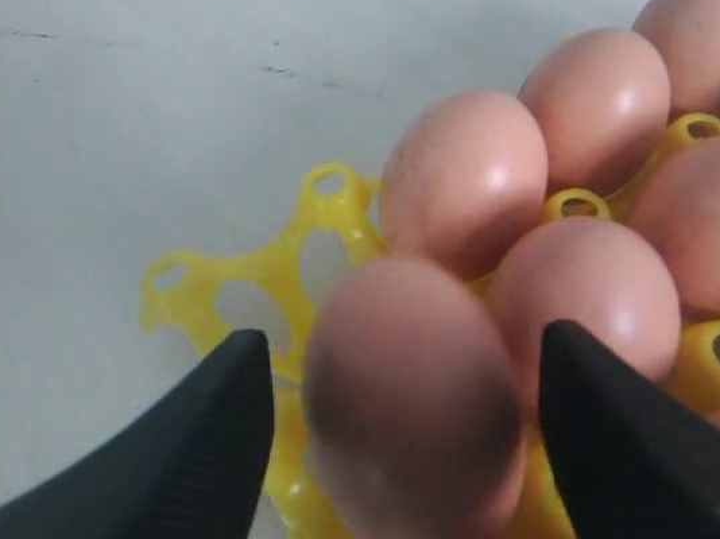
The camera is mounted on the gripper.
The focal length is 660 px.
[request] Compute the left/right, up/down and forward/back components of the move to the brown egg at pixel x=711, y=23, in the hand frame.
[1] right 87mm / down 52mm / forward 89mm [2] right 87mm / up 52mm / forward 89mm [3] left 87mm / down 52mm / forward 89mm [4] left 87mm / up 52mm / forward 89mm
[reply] [2]
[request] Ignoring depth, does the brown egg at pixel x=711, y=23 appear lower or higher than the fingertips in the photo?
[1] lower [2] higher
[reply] [2]
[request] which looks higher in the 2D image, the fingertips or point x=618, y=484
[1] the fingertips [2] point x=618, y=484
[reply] [1]
